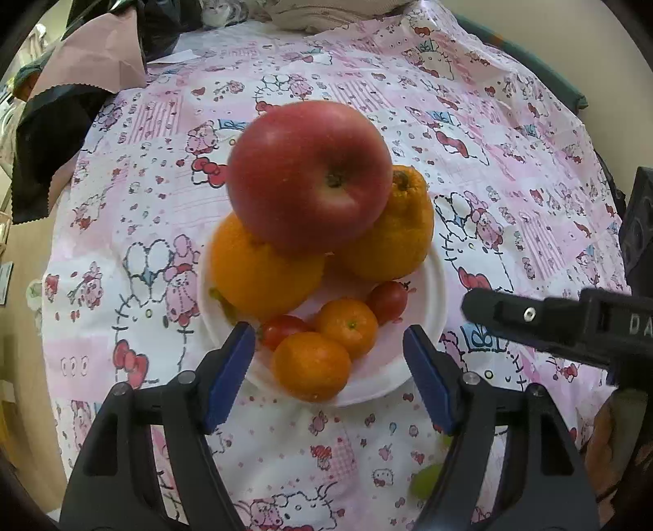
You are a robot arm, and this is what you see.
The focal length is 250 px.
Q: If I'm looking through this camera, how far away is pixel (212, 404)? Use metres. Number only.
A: 0.064
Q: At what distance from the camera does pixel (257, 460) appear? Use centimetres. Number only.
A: 13.1
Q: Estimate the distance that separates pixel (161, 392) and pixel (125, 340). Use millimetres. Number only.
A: 144
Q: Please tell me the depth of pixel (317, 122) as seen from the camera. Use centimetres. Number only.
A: 8.7
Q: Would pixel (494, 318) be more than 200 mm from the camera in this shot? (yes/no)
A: No.
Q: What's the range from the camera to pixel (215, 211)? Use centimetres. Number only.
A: 21.9
